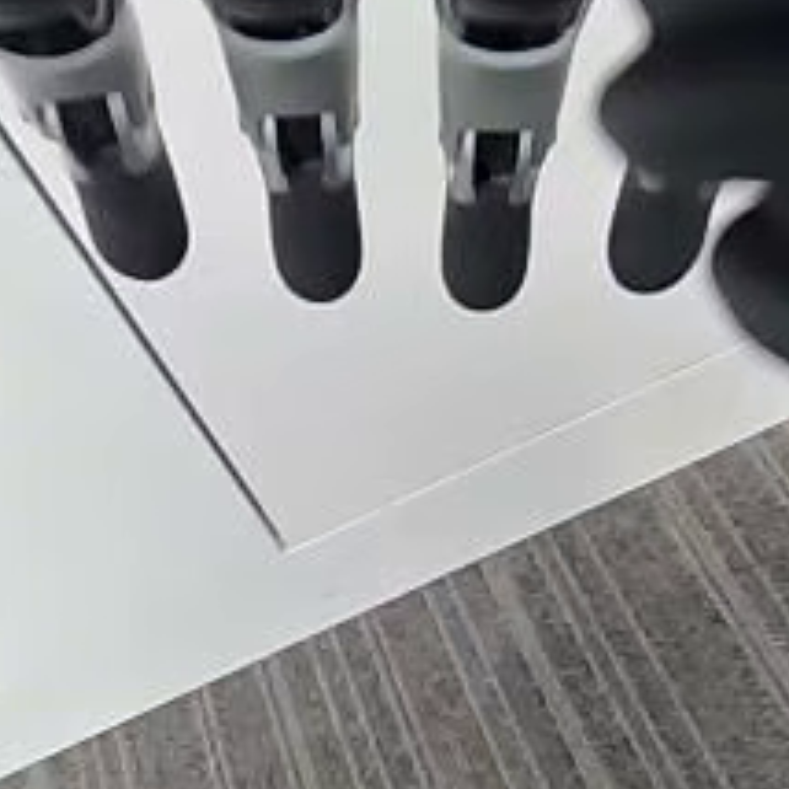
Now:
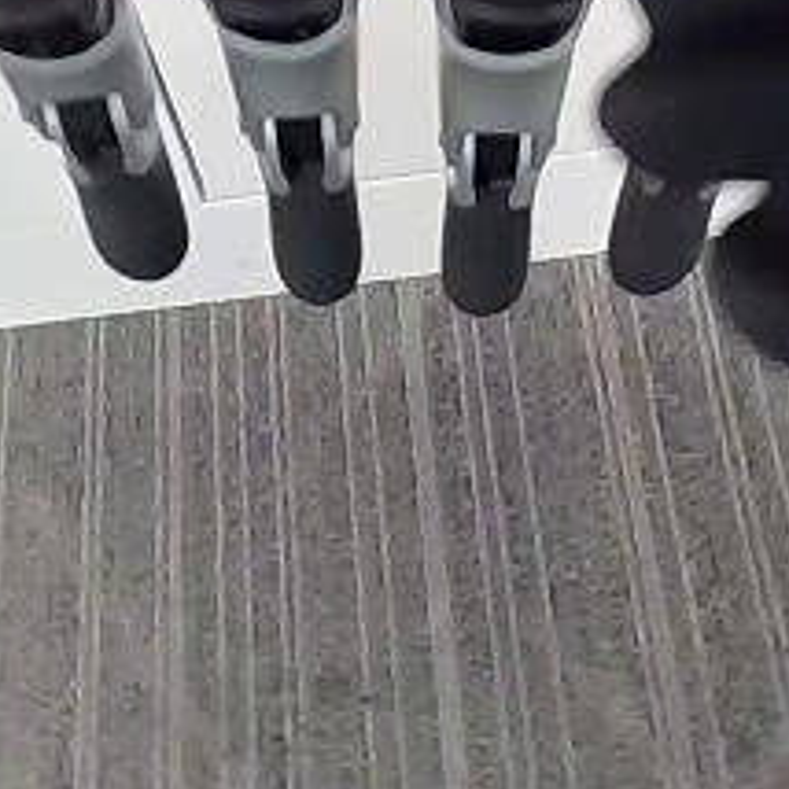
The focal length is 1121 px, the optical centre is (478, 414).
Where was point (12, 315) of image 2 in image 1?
[116, 713]
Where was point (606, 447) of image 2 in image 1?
[754, 660]
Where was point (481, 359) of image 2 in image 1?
[591, 611]
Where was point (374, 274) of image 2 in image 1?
[460, 556]
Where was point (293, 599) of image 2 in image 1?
out of view
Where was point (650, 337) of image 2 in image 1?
[751, 539]
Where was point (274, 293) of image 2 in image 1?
[368, 605]
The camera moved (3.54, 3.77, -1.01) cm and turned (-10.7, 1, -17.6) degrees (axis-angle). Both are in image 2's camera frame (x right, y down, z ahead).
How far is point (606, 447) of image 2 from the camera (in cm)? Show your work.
Same point in image 1: (754, 660)
Lens distortion: small
With the camera's turn undone = (754, 660) rotated by (10.7, -1, 17.6) degrees = (673, 516)
Parallax in y = 516 − 447 = 69 px
Pixels from centre = 516 − 414 = 102 px
Depth = (focal length × move down − pixels from centre × move ahead) ÷ parallax = (1121 × 3.77 − 102 × (-1.01)) ÷ 69 = (4226.17 − (-103.02)) ÷ 69 = 4329.19 ÷ 69 = 62.7 cm
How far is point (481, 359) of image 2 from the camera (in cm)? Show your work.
Same point in image 1: (591, 611)
Lens distortion: small
With the camera's turn undone = (591, 611) rotated by (10.7, -1, 17.6) degrees = (538, 424)
Parallax in y = 424 − 359 = 65 px
Pixels from centre = 424 − 414 = 10 px
Depth = (focal length × move down − pixels from centre × move ahead) ÷ parallax = (1121 × 3.77 − 10 × (-1.01)) ÷ 65 = (4226.17 − (-10.1)) ÷ 65 = 4236.27 ÷ 65 = 65.2 cm
